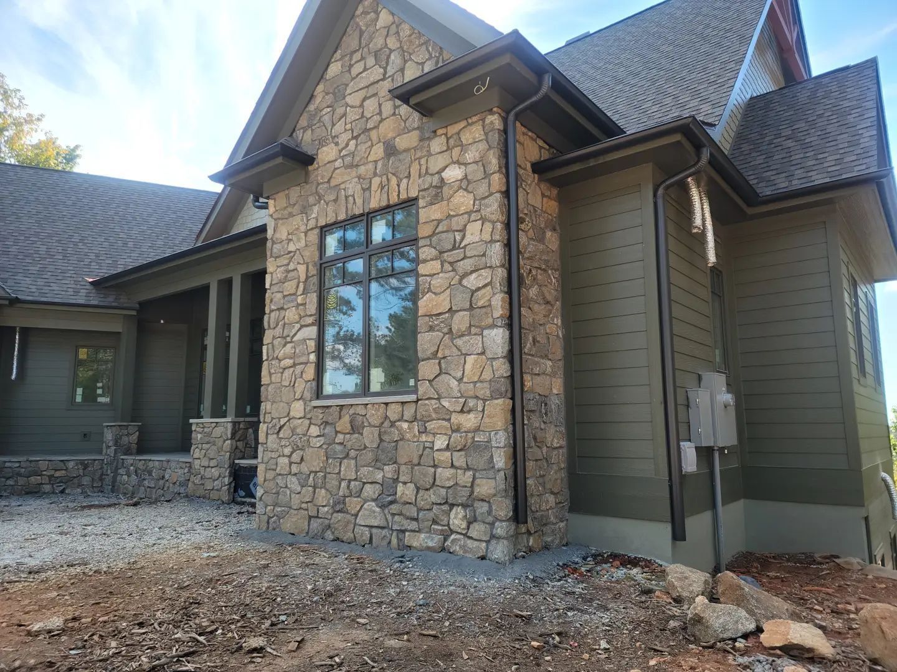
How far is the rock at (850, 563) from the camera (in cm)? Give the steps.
Opposite edges: (834, 560), (866, 564)
True size ≈ 30.8 cm
Size in the image = √((866 − 834)² + (564 − 560)²) = 32 px
Focal length ≈ 640 px
Distance from the camera = focal length × true size / size in the image = 640 × 30.8 / 32 = 616.0 cm
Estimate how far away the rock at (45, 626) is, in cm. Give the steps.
Opposite edges: (27, 631), (64, 622)
True size ≈ 22.4 cm
Size in the image = √((64 − 27)² + (631 − 622)²) = 38 px
Distance from the camera = focal length × true size / size in the image = 640 × 22.4 / 38 = 377.3 cm
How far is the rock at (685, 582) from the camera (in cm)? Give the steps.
Opposite edges: (665, 583), (711, 583)
True size ≈ 31.2 cm
Size in the image = 711 − 665 = 46 px
Distance from the camera = focal length × true size / size in the image = 640 × 31.2 / 46 = 434.1 cm
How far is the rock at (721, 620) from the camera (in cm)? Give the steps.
Opposite edges: (687, 621), (755, 621)
True size ≈ 38.4 cm
Size in the image = 755 − 687 = 68 px
Distance from the camera = focal length × true size / size in the image = 640 × 38.4 / 68 = 361.4 cm
